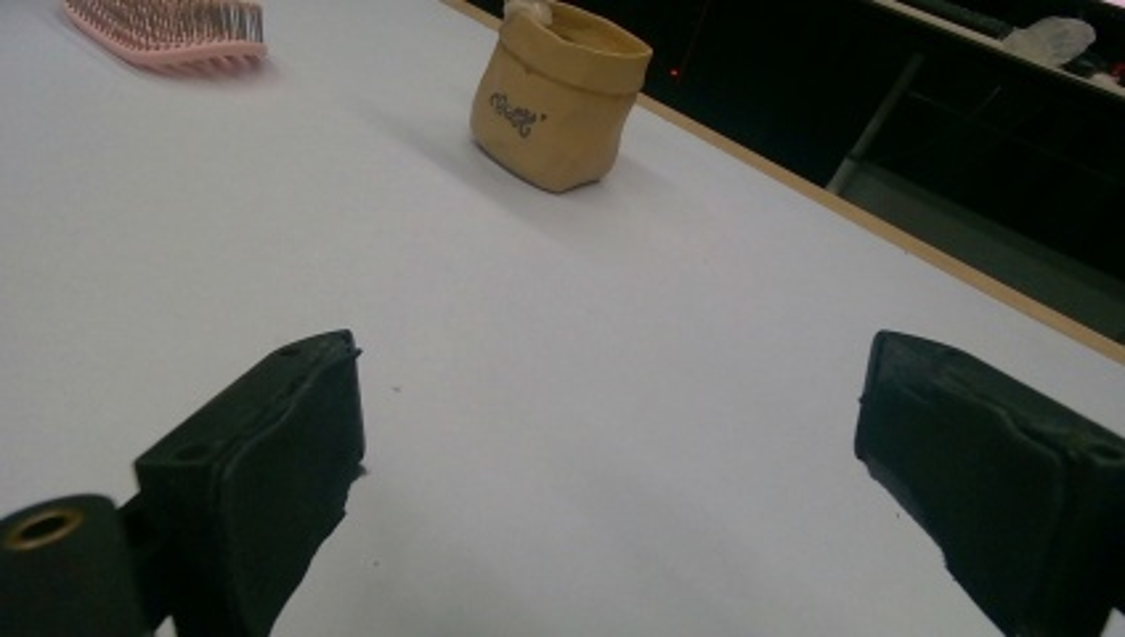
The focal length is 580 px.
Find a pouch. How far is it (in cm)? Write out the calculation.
Pixel: (558, 102)
Opposite edges: (485, 73), (625, 121)
Apparent span = √((625 - 485)² + (121 - 73)²) = 148 px
True span ≈ 7.8 cm
Depth = focal length · true span / apparent span = 580 · 7.8 / 148 = 30.6 cm
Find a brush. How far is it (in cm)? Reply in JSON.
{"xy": [165, 33], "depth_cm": 31.0}
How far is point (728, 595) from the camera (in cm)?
16.1
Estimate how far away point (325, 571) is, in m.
0.137
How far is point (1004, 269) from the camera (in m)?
1.408
